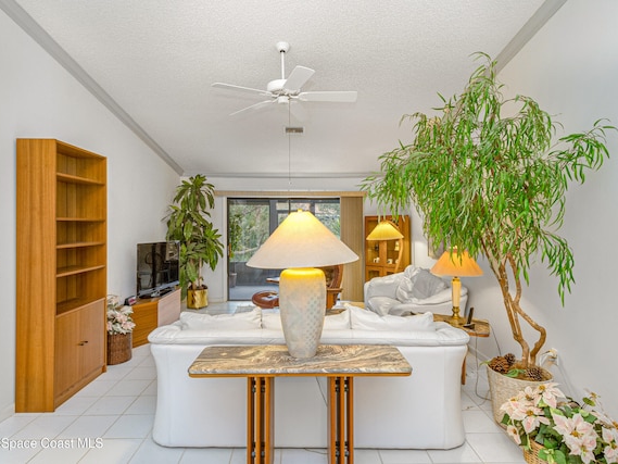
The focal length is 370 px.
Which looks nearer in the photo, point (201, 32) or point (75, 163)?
point (201, 32)

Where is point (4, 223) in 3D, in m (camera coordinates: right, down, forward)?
(-2.07, -0.06, 2.49)

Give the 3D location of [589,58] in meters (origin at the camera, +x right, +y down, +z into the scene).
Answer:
(1.63, -1.01, 2.16)

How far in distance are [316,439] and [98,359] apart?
2.21 meters

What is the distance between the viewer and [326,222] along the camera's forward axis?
7317mm

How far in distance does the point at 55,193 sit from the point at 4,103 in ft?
2.21

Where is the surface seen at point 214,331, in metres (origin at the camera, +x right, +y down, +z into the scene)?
(-0.57, 0.60, 2.20)

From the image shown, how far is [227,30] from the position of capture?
269 centimetres

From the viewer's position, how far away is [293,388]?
2181mm

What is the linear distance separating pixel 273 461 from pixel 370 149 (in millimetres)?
4580

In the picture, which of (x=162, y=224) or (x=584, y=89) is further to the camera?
(x=162, y=224)

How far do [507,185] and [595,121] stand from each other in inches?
31.6

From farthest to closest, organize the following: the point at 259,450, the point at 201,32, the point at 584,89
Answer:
the point at 201,32
the point at 584,89
the point at 259,450

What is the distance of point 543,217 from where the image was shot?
189 centimetres

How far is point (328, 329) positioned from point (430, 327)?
25.2 inches

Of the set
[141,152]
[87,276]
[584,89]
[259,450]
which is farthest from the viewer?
[141,152]

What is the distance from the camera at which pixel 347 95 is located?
9.24 feet

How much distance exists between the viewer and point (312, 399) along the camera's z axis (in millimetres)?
2186

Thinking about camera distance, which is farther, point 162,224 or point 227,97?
point 162,224

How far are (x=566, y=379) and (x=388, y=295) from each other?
2.97 meters

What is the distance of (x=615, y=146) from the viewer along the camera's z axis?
6.47ft

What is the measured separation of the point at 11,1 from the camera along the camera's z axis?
2472 millimetres

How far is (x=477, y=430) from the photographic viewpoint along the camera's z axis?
2376 mm
